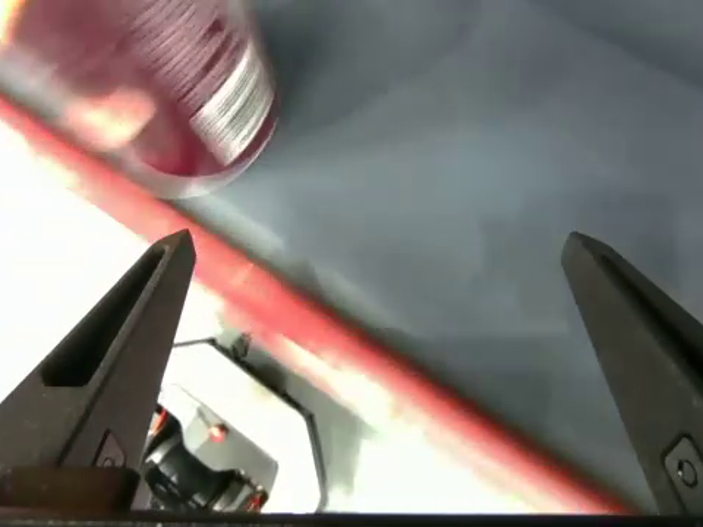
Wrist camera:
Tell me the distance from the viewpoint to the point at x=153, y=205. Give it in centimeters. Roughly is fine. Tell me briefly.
The estimated depth of the point at x=153, y=205 from the camera is 19 centimeters.
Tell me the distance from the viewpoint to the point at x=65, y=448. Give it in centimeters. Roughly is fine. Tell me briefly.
The estimated depth of the point at x=65, y=448 from the camera is 7 centimeters.
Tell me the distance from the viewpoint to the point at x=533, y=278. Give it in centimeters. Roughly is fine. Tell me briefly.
The estimated depth of the point at x=533, y=278 from the camera is 17 centimeters.
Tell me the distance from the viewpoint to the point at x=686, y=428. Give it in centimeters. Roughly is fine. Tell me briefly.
The estimated depth of the point at x=686, y=428 from the camera is 8 centimeters.
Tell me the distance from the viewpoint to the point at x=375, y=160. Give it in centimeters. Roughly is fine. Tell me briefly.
The estimated depth of the point at x=375, y=160 from the camera is 18 centimeters.
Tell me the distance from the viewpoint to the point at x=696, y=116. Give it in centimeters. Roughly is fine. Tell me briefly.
The estimated depth of the point at x=696, y=116 from the camera is 18 centimeters.
